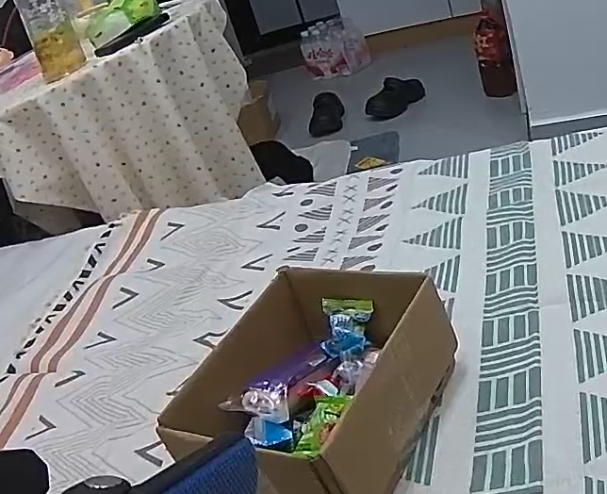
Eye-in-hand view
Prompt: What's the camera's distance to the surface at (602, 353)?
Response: It's roughly 53.6 centimetres from the lens.

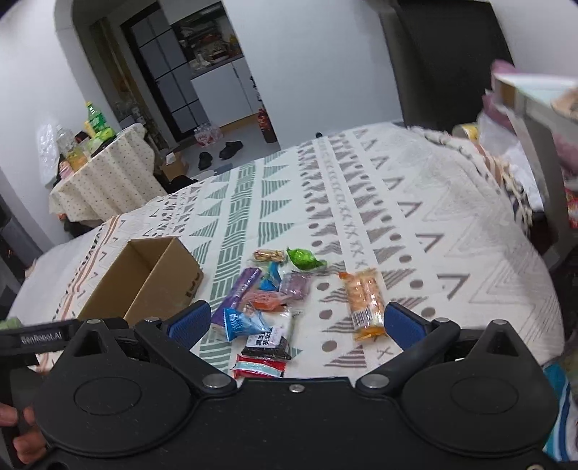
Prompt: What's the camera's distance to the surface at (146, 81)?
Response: It's roughly 262.4 centimetres from the lens.

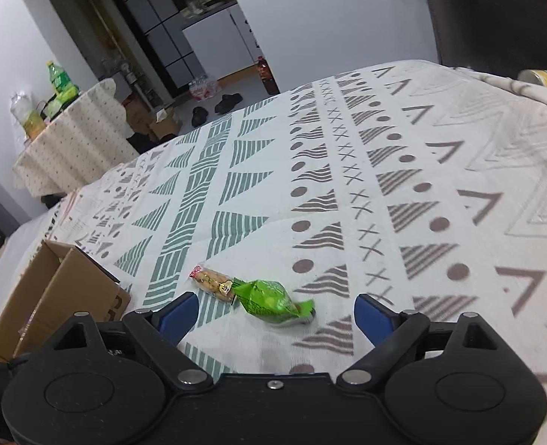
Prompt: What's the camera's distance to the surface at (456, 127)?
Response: It's roughly 25.4 centimetres from the lens.

